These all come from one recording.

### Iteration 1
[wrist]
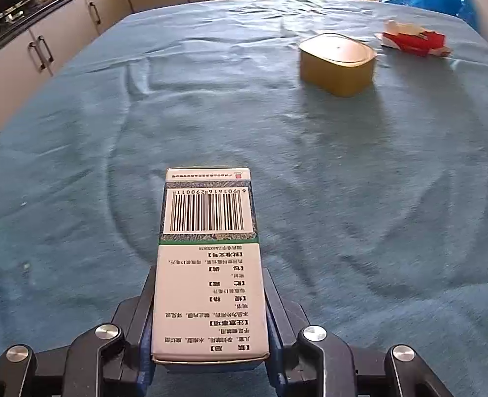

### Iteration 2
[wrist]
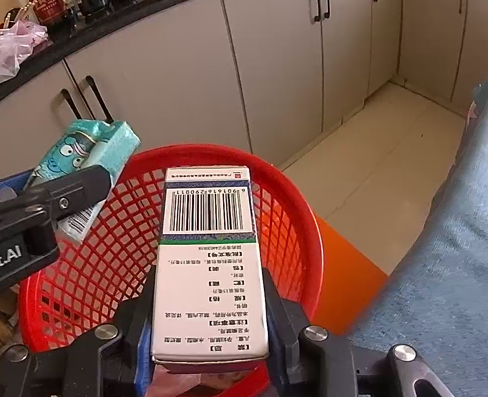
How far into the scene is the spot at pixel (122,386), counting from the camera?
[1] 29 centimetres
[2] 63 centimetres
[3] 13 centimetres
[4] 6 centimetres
[4] 6 centimetres
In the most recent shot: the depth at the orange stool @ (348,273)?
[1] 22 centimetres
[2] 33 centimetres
[2] 33 centimetres
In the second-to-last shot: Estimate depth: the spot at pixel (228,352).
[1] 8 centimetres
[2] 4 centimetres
[1] 8 centimetres
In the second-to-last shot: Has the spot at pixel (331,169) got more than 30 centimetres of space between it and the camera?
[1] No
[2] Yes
[1] No
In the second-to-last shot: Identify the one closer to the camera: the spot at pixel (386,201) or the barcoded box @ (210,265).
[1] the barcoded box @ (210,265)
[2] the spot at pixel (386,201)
[1] the barcoded box @ (210,265)
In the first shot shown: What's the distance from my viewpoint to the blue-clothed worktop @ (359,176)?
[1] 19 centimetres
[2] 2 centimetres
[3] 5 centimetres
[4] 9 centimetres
[1] 19 centimetres
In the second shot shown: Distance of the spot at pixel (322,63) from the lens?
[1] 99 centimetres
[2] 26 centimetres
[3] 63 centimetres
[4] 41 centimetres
[1] 99 centimetres
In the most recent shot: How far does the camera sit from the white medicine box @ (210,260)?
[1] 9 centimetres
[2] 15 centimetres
[1] 9 centimetres
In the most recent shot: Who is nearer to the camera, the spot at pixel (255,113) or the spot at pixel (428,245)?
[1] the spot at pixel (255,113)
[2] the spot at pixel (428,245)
[2] the spot at pixel (428,245)
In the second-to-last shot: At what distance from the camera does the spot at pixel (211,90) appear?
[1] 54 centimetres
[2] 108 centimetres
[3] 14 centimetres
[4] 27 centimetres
[4] 27 centimetres
